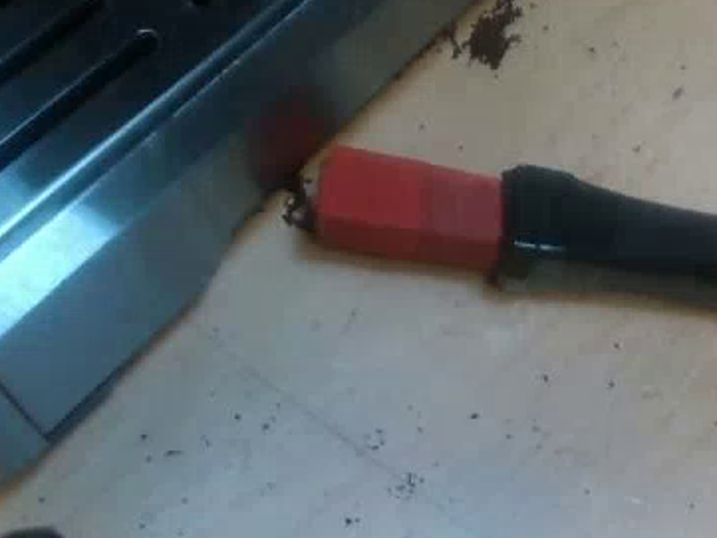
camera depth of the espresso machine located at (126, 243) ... 27.1 cm
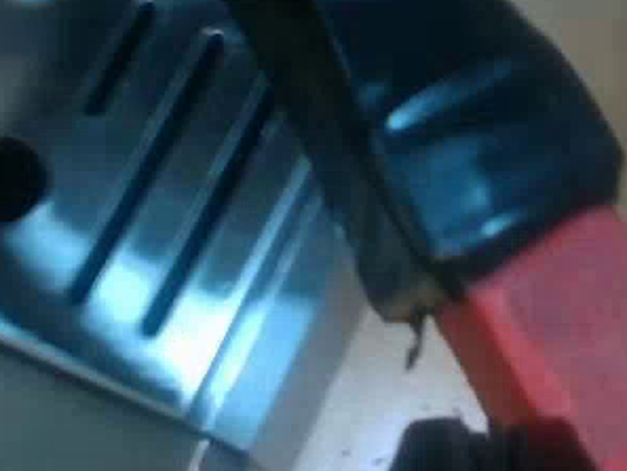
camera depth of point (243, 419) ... 25.9 cm
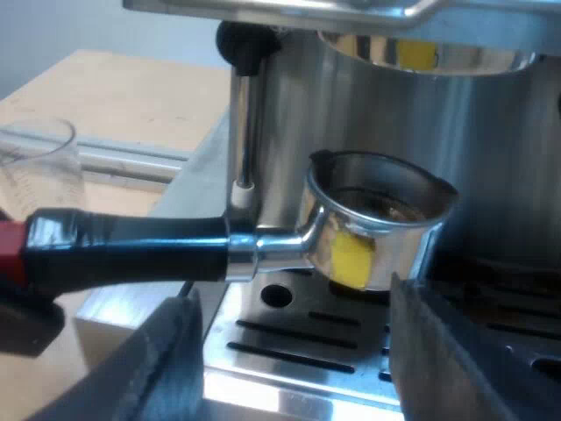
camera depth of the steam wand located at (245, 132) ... 31.1 cm
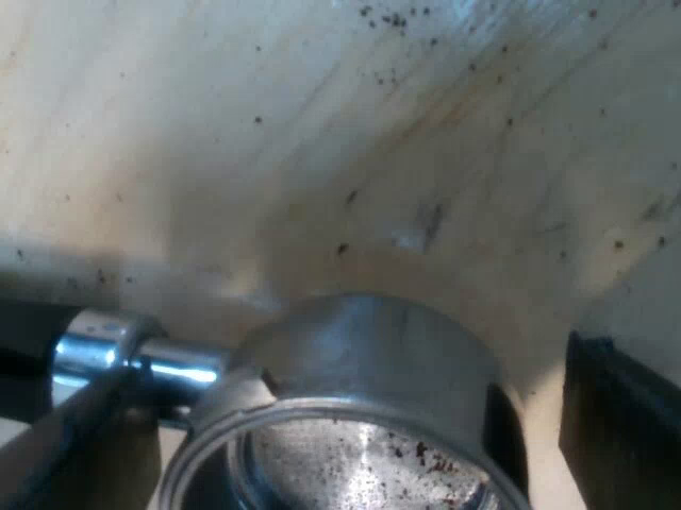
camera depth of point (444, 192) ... 10.9 cm
